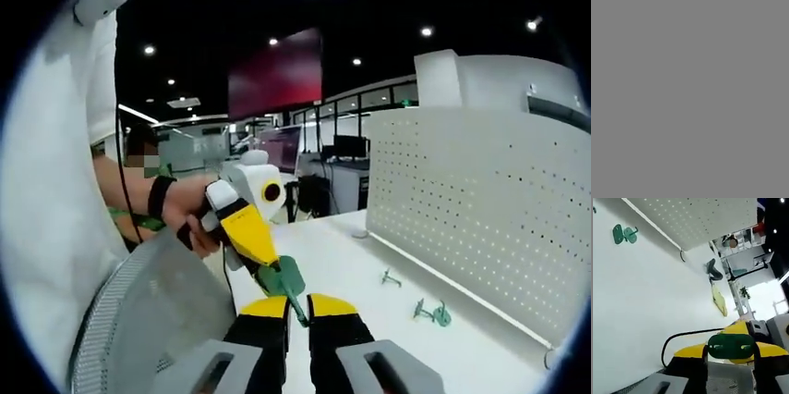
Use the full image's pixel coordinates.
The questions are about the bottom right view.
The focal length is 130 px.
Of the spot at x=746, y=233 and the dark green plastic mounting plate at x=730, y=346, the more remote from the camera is the spot at x=746, y=233.
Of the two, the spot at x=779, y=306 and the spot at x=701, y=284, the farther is the spot at x=779, y=306.
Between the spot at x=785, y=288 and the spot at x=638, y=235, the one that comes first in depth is the spot at x=638, y=235.
